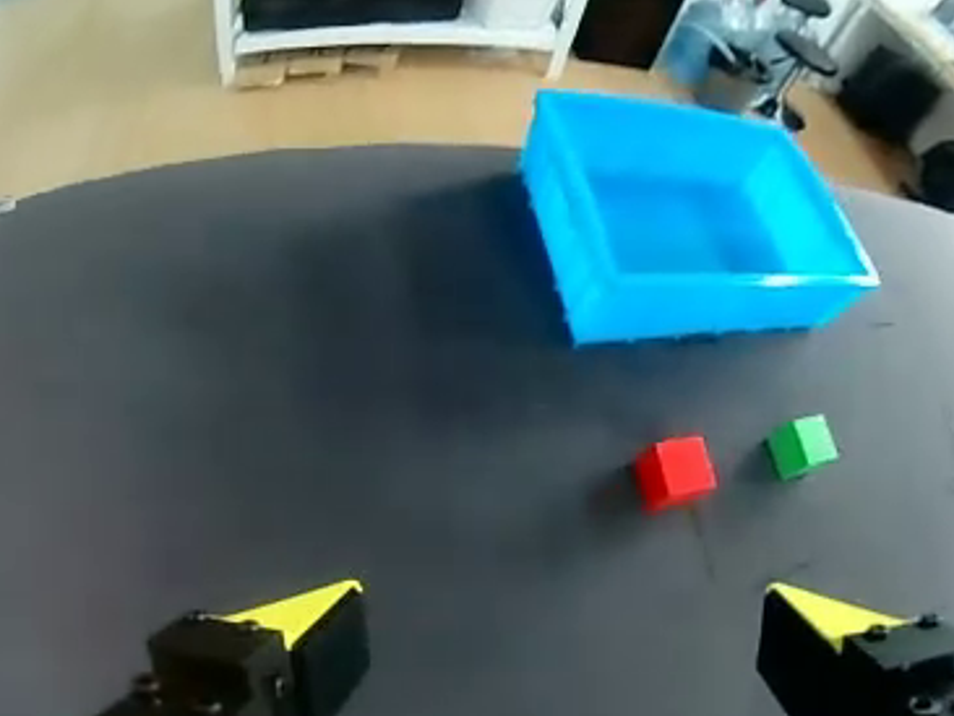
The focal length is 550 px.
<question>Let's figure out how wide the red cube is.</question>
<answer>4.5 centimetres.</answer>
